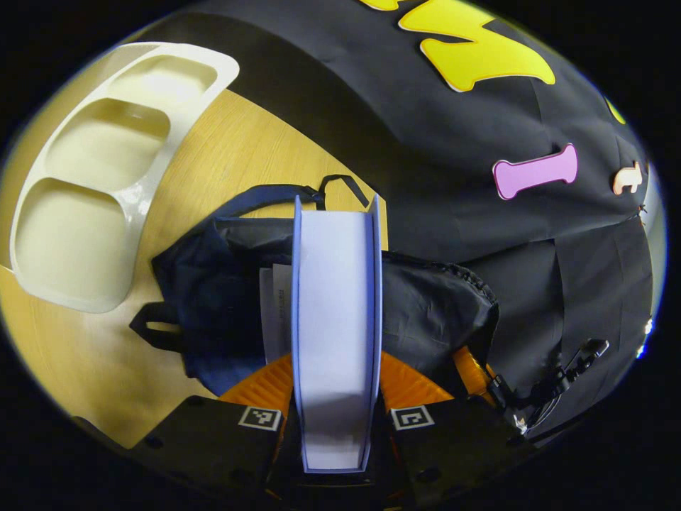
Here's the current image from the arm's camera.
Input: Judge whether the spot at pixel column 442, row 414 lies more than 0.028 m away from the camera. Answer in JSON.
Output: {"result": true}
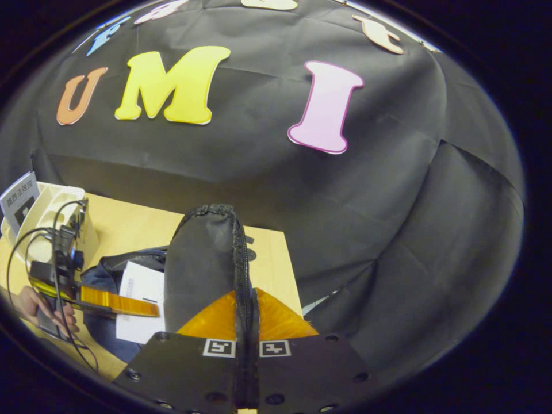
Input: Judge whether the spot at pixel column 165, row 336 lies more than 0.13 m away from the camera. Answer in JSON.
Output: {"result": false}
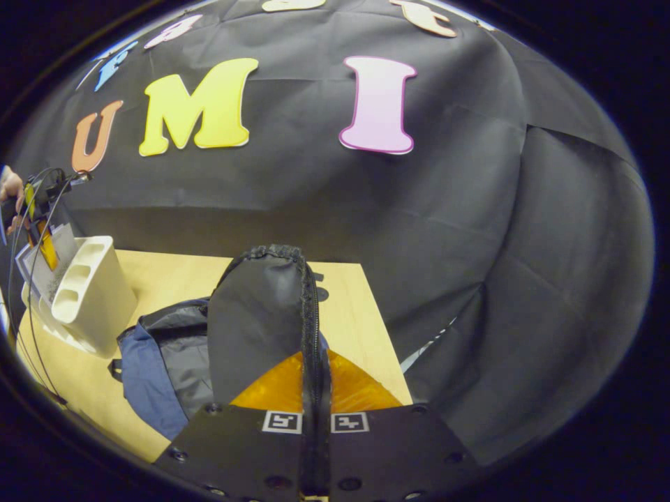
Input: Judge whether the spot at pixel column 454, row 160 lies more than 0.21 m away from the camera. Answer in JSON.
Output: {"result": true}
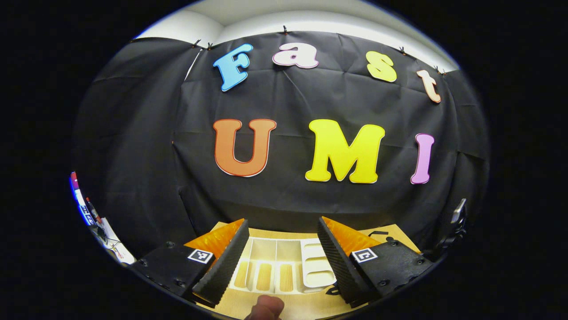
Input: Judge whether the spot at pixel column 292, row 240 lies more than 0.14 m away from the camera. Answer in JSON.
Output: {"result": true}
